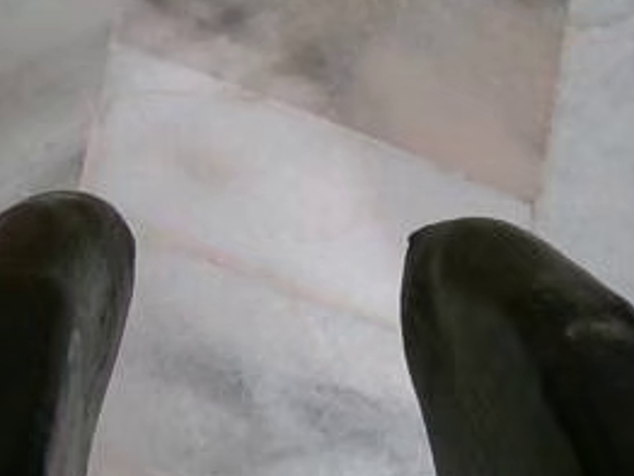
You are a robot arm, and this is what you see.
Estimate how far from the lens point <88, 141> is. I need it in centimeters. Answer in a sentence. Point <88, 141> appears at a camera distance of 68.1cm.
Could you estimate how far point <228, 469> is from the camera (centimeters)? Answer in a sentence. Along the camera's viewing axis, point <228, 469> is 65.6cm out.
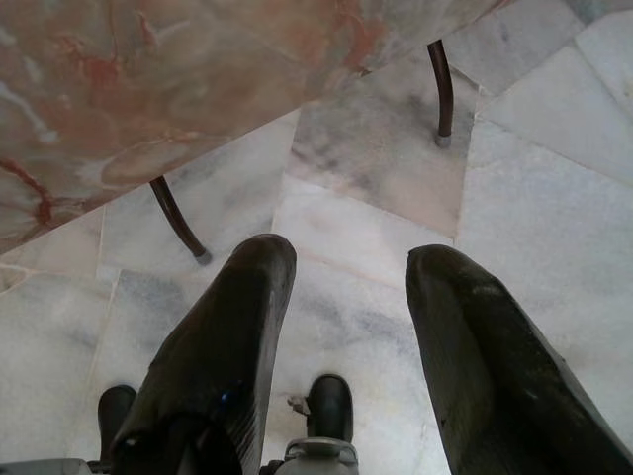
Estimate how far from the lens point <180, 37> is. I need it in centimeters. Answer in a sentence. Point <180, 37> appears at a camera distance of 32.4cm.
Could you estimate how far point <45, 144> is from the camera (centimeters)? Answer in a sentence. Along the camera's viewing axis, point <45, 144> is 35.8cm out.
